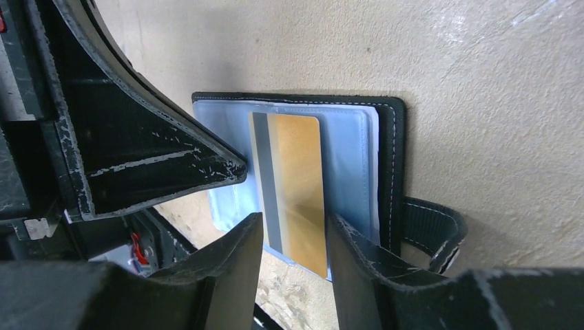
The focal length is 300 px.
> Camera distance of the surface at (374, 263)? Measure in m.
0.081 metres
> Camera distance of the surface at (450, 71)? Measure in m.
0.101 metres
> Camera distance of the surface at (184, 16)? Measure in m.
0.201 metres
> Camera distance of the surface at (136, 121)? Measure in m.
0.139 metres
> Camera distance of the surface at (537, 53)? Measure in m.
0.084 metres
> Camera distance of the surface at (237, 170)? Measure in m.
0.174 metres
